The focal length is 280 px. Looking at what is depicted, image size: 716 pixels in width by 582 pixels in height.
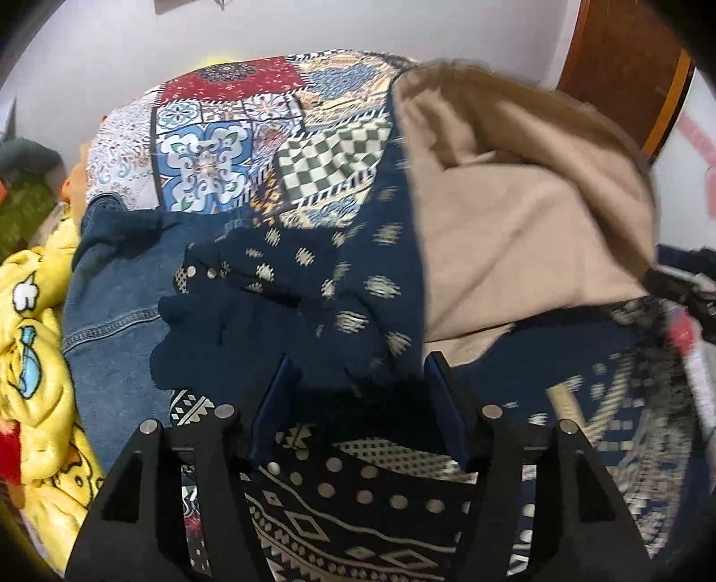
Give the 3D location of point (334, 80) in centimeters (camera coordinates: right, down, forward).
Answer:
(-3.9, -32.8, 33.7)

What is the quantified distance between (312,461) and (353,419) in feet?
0.113

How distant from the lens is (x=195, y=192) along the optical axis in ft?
0.911

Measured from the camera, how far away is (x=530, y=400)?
122 mm

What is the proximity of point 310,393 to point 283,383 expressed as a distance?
0.097ft

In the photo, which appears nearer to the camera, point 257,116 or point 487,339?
point 487,339

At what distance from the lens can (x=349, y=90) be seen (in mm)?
321

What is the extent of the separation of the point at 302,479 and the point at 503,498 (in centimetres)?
11.3

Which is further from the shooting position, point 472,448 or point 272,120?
point 272,120

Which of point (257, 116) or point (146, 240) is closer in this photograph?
point (146, 240)

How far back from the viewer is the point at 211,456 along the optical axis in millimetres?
53

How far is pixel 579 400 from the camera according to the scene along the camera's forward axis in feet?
0.384

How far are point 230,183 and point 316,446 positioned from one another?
30.8 centimetres

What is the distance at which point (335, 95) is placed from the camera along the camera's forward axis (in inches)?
12.86

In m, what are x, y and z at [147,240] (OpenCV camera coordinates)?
(-0.230, -0.053, 0.228)

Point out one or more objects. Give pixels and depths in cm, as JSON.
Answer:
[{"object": "bed", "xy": [224, 112], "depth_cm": 28.4}]

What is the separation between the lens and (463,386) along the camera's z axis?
0.083 meters

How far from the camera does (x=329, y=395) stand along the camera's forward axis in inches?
4.73
